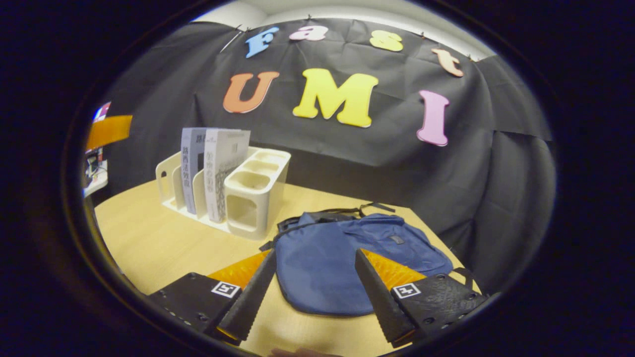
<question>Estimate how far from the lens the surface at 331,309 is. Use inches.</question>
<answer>It's about 7.1 inches away.</answer>
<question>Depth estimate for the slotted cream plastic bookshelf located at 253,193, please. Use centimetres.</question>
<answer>Approximately 29.3 centimetres.</answer>
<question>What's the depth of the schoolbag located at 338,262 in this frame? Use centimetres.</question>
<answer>Maybe 27.8 centimetres.</answer>
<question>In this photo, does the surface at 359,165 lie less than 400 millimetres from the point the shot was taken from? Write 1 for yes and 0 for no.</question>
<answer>0</answer>
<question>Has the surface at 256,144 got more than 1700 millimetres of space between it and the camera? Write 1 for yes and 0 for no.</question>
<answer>0</answer>
